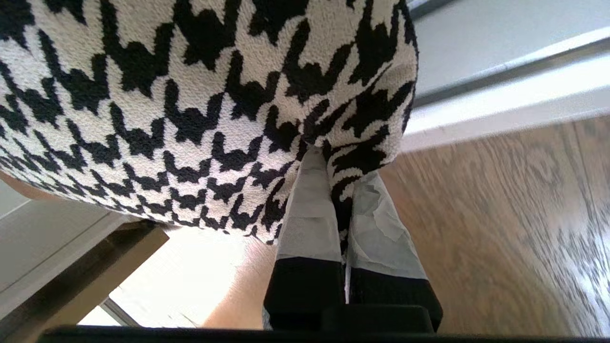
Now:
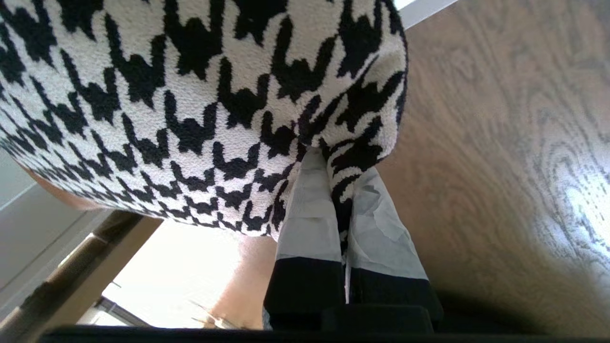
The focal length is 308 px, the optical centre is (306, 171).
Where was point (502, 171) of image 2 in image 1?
[561, 281]
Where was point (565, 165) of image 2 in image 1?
out of view
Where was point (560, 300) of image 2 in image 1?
out of view
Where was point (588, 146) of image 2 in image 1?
out of view
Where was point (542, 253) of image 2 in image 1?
out of view
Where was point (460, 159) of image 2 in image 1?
[510, 256]
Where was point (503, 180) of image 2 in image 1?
[561, 290]
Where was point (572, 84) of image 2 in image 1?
out of view
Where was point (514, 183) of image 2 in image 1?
[575, 297]
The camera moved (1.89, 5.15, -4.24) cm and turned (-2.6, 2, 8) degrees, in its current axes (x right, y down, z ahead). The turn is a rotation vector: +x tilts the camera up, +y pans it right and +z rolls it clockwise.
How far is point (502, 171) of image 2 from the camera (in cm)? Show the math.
Match in image 1: (561, 281)
Lens distortion: small
Corrected for the turn = (561, 281) rotated by (2.6, -2, -8) degrees = (552, 229)
Parallax in y = 229 - 171 = 58 px
Pixels from centre = 229 - 171 = 58 px
Depth = (focal length × move down - pixels from centre × move ahead) / parallax = (308 × 5.15 - 58 × (-4.24)) / 58 = (1586.2 - (-245.92)) / 58 = 1832.12 / 58 = 31.6 cm
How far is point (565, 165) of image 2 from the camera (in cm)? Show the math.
Match in image 1: out of view, so can't triangulate
Depth ≈ 28.3 cm
